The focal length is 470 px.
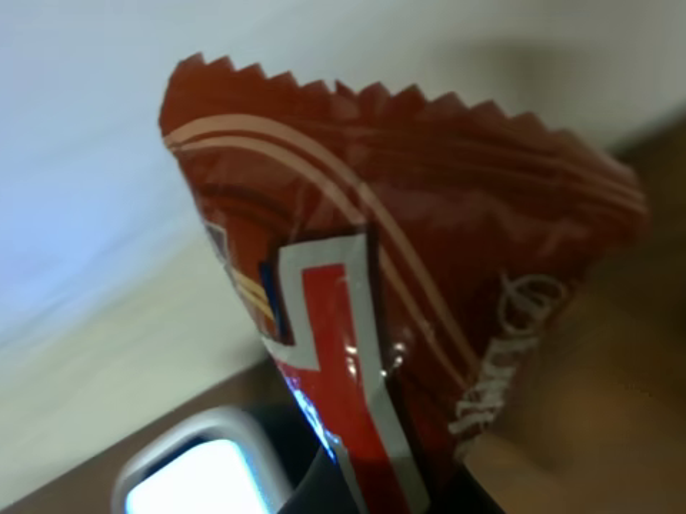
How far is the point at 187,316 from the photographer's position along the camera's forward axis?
262mm

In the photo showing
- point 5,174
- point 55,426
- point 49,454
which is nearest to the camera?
point 5,174

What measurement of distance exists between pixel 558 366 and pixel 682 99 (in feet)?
0.458

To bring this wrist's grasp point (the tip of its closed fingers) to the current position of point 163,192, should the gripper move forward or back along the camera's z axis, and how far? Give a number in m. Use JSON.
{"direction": "forward", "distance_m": 0.091}

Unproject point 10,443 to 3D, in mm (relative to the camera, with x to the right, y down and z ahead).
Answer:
(-244, 137, 357)

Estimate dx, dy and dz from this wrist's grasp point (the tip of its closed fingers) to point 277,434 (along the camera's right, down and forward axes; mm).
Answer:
(-38, 53, 135)

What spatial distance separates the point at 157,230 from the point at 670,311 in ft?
0.734

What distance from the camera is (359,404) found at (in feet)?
0.204

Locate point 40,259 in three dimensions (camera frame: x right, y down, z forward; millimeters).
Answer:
(-128, 1, 204)

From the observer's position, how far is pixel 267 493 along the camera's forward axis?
0.198 meters

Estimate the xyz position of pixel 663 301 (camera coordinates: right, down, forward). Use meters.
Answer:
(0.141, 0.020, 0.193)

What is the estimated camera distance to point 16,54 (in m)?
0.135

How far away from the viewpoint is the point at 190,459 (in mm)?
216

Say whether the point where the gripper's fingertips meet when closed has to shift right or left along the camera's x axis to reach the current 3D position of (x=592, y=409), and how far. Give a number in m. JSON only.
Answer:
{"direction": "right", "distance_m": 0.104}

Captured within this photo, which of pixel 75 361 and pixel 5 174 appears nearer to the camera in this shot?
pixel 5 174

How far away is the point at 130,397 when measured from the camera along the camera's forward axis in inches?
13.18

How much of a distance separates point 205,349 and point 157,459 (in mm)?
83

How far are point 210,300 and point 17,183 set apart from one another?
10.7 cm

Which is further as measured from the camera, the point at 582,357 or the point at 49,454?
the point at 49,454

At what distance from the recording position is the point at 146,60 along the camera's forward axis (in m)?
0.141

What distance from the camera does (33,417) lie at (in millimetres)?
331

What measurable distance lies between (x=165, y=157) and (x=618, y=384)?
208 mm

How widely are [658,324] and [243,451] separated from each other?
0.623 ft

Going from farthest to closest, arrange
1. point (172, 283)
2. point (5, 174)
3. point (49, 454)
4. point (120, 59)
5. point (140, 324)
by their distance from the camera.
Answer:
point (49, 454) → point (140, 324) → point (172, 283) → point (5, 174) → point (120, 59)

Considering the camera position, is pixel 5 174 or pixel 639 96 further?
pixel 639 96

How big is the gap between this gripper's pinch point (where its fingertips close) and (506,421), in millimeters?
151

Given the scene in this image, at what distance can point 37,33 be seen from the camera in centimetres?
13.1
